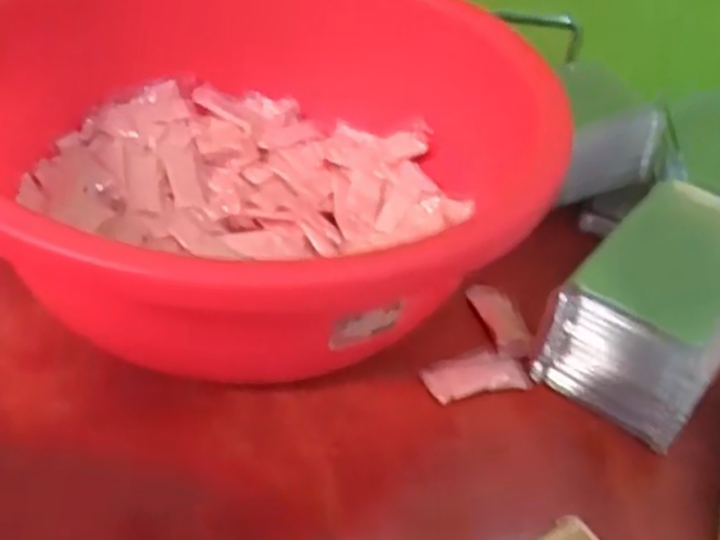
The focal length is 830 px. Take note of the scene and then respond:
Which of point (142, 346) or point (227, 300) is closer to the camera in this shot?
point (227, 300)

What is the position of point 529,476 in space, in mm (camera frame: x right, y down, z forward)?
(82, 100, 395)

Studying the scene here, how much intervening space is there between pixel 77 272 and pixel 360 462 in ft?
0.53

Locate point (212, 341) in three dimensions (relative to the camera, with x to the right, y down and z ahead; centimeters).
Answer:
(-6.4, 3.1, 35.6)

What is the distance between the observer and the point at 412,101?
1.676 ft

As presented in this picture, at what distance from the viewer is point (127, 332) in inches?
14.54

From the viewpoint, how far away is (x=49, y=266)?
0.32 metres

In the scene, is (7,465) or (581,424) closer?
(7,465)

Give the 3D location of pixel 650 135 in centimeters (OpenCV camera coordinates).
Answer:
(17.7, -8.1, 51.3)

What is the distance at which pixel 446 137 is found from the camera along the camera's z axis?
0.50 metres

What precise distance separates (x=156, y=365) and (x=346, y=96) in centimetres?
22.8

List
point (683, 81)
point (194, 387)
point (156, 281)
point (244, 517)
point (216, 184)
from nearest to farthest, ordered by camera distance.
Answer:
1. point (156, 281)
2. point (244, 517)
3. point (194, 387)
4. point (216, 184)
5. point (683, 81)

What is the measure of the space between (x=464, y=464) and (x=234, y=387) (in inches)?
4.74

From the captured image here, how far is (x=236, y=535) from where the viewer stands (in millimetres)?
362

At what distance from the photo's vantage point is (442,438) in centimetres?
40.9

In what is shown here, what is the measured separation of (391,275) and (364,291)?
14 mm

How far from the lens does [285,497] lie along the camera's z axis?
0.38m

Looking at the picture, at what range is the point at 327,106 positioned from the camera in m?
0.55

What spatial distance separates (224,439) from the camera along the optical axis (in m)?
0.40

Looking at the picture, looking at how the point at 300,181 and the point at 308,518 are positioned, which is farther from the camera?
the point at 300,181

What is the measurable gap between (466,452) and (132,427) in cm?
16.5

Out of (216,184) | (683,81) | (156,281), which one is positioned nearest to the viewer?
(156,281)

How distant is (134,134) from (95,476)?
225mm
